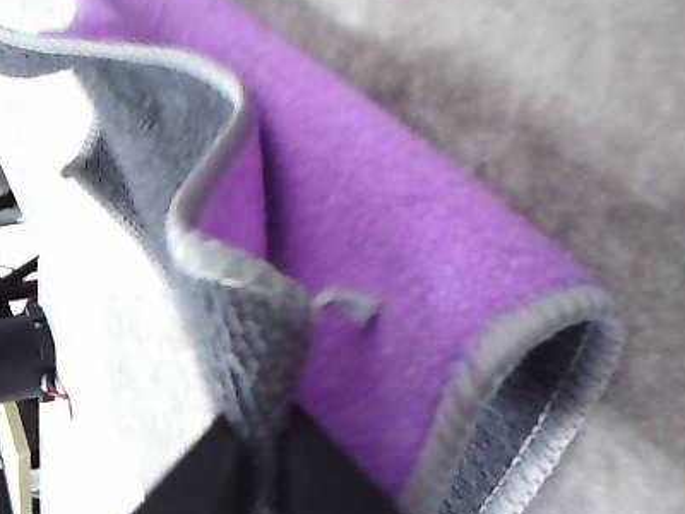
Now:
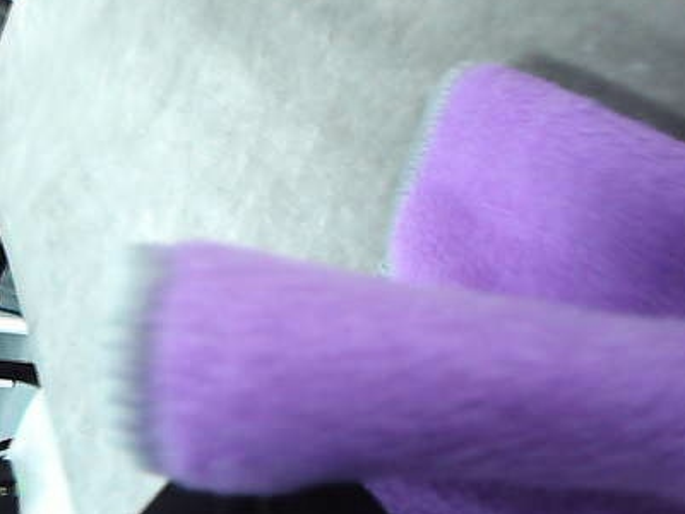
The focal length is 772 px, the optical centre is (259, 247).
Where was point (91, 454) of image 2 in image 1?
[63, 273]
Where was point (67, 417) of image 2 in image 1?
[49, 257]
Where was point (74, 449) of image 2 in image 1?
[57, 276]
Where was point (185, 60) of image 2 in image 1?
out of view
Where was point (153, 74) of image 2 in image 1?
out of view
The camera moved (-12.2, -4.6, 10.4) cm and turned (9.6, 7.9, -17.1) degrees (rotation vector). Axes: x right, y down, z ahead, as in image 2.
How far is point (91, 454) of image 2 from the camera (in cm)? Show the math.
Same point in image 1: (63, 273)
Lens distortion: small
With the camera's turn undone = (63, 273) rotated by (-9.6, -7.9, 17.1) degrees = (-76, 327)
Disparity in x = -76 - 91 = -167 px
Pixels from centre = -76 - 259 = -335 px
Depth = (focal length * move right - pixels from centre * move ahead) / disparity = (772 * (-12.2) - (-335) * 10.4) / (-167) = (-9418.4 - (-3484)) / (-167) = -5934.4 / (-167) = 35.5 cm
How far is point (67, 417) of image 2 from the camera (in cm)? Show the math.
Same point in image 1: (49, 257)
Lens distortion: small
With the camera's turn undone = (49, 257) rotated by (-9.6, -7.9, 17.1) degrees = (-85, 307)
Disparity in x = -85 - 67 = -152 px
Pixels from centre = -85 - 259 = -344 px
Depth = (focal length * move right - pixels from centre * move ahead) / disparity = (772 * (-12.2) - (-344) * 10.4) / (-152) = (-9418.4 - (-3577.6)) / (-152) = -5840.8 / (-152) = 38.4 cm
